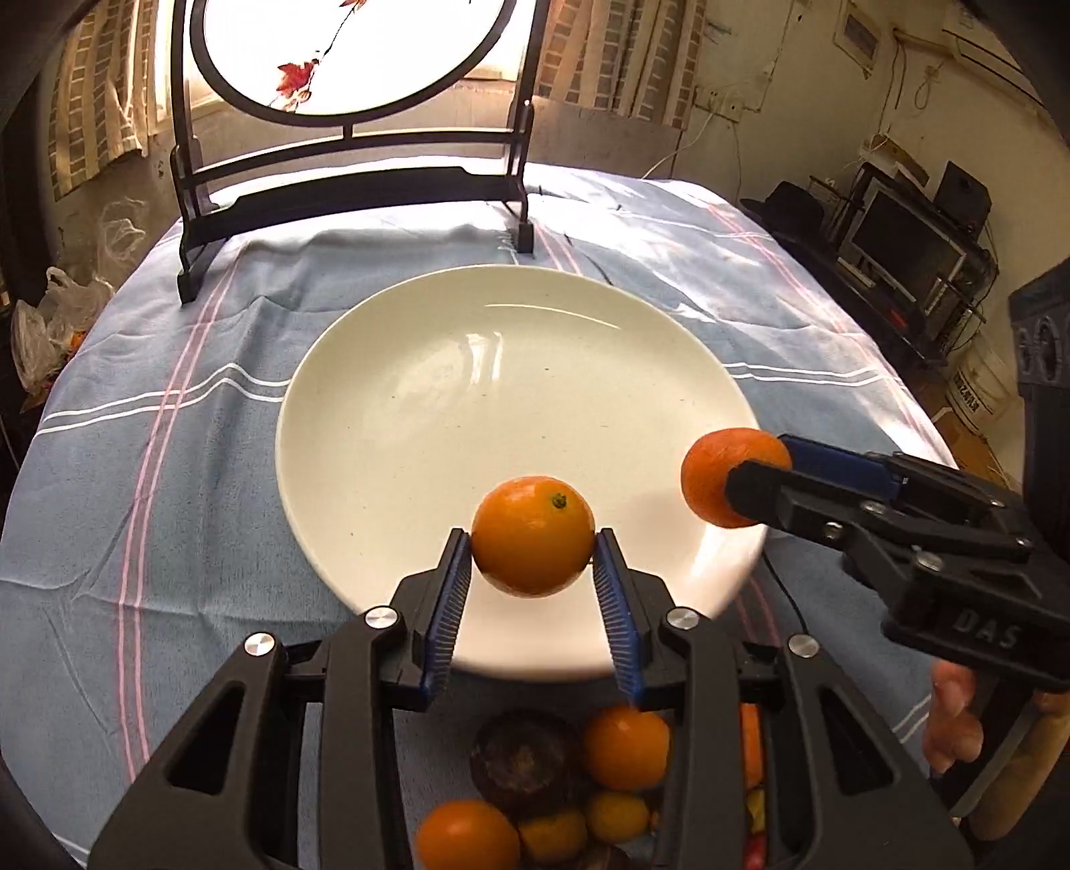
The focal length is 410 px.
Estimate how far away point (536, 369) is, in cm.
25.3
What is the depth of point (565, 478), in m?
0.209
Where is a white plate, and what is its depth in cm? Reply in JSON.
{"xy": [459, 382], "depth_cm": 23.7}
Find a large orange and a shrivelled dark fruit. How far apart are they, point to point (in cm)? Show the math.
Large orange: at (533, 527), depth ≈ 10.6 cm
Shrivelled dark fruit: at (525, 753), depth ≈ 11.2 cm
Difference in the image plane ≈ 8.6 cm
Depth difference = 11.2 - 10.6 = 0.6 cm
Distance = √(difference in the image plane² + depth difference²) = √(8.6² + 0.6²) = 8.6 cm
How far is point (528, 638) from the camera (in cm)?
14.6
